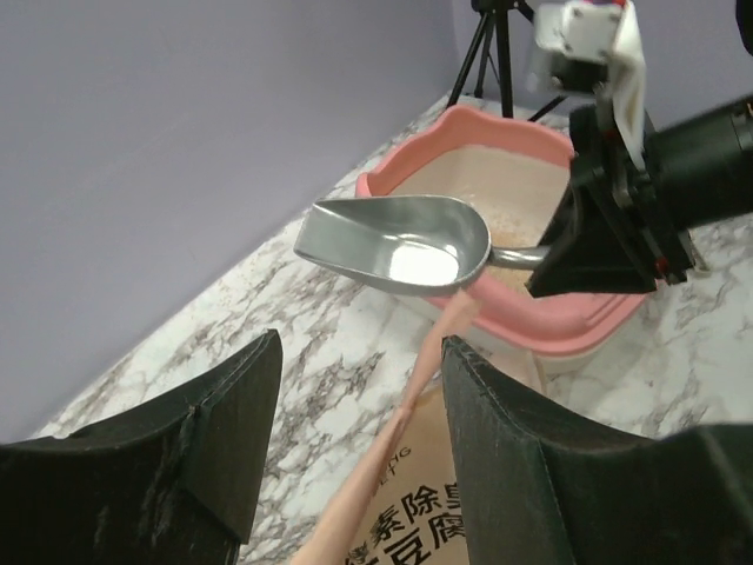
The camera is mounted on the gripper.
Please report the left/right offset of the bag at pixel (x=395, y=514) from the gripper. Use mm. Roughly 16 mm right.
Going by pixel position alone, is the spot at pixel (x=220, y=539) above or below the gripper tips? In the picture, the spot at pixel (x=220, y=539) is below the gripper tips.
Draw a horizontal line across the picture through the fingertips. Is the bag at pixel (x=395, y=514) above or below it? In the picture, the bag at pixel (x=395, y=514) is below the fingertips.
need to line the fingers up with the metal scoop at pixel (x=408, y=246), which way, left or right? Confirmed: right.
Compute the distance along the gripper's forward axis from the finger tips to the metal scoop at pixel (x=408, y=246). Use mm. Estimated 176 mm.
